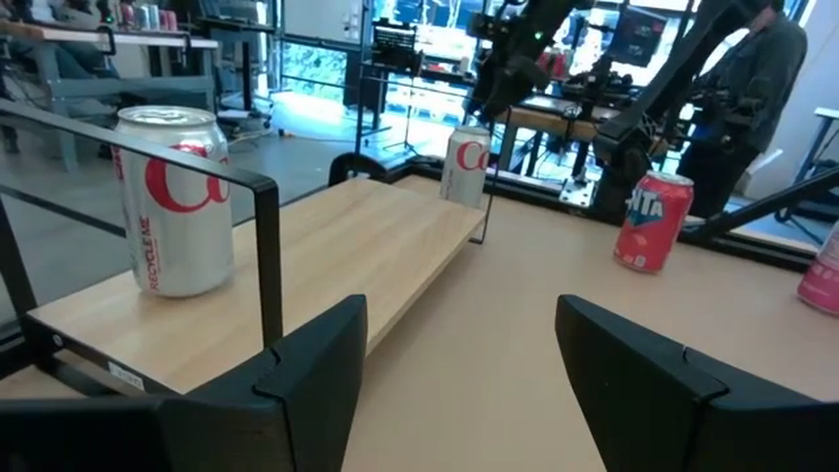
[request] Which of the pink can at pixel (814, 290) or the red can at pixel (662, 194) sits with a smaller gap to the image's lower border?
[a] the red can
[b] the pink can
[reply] b
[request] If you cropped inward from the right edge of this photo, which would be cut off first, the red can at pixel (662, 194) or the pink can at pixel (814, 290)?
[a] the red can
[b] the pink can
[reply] b
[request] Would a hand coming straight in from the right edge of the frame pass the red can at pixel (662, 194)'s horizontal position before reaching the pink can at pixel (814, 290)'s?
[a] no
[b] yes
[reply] a
